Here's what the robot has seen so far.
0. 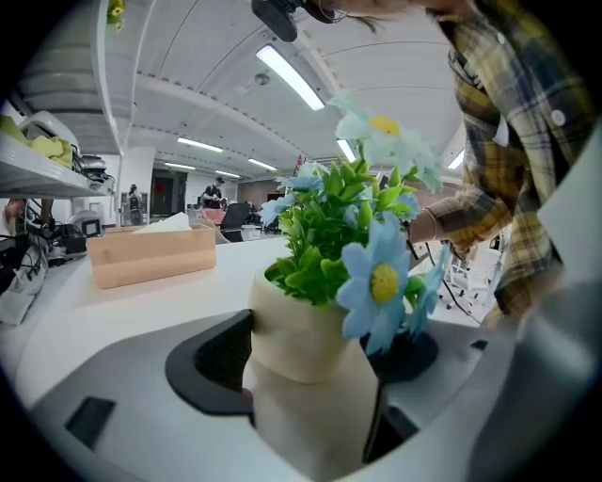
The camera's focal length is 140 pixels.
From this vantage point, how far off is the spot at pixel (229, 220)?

about 1891 mm

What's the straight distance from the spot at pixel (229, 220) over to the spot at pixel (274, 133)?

about 2679 mm

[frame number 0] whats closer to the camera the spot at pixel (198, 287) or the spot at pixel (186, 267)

the spot at pixel (198, 287)

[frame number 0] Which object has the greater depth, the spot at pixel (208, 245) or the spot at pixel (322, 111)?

the spot at pixel (322, 111)

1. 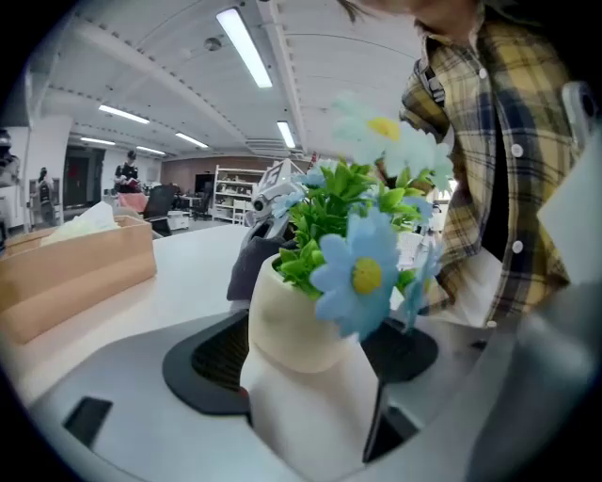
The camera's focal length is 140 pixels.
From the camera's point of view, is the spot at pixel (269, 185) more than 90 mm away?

yes

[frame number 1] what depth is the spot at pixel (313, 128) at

about 2933 mm

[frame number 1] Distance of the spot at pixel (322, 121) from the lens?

about 2605 mm

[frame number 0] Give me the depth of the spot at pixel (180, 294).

about 163 mm

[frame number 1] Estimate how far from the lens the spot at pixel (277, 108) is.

about 2282 mm

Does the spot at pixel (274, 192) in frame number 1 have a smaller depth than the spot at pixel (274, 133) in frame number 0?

yes

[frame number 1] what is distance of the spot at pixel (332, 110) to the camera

about 2161 mm

